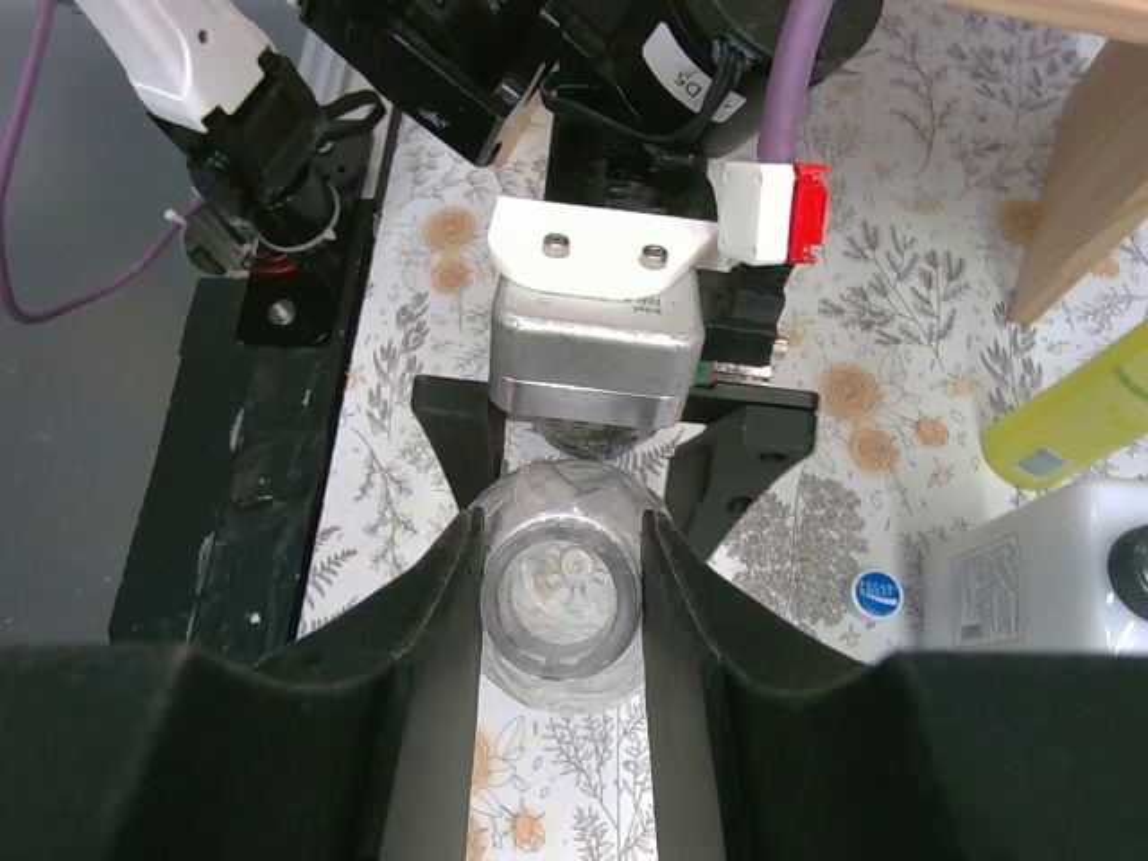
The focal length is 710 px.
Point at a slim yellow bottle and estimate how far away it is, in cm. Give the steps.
Location: (1095, 413)
Edge pixels: (1060, 382), (1108, 452)
Size in the image = sqrt((1108 - 1060)**2 + (452 - 382)**2) = 85 px
Actual size ~ 4.2 cm
Distance = focal length * actual size / size in the image = 710 * 4.2 / 85 = 35.1 cm
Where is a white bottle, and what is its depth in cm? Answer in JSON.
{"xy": [1050, 578], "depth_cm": 27.4}
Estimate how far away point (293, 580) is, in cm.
44.5
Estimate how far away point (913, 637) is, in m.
0.399
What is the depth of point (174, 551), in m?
0.456
